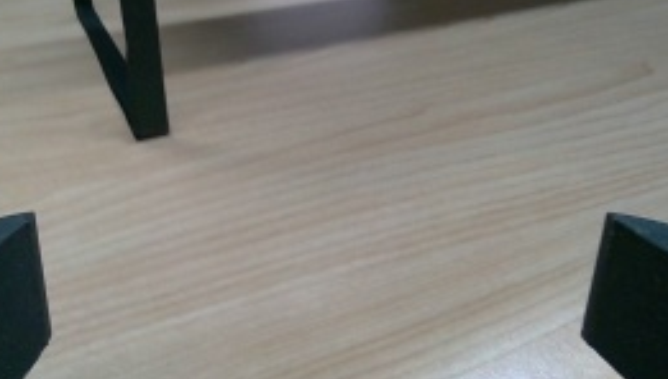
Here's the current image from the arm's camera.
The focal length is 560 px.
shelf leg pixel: 139,19
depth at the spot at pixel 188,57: 0.402 m
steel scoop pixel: Not visible
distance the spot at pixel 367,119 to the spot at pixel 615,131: 0.134 m
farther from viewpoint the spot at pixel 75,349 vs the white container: Not visible
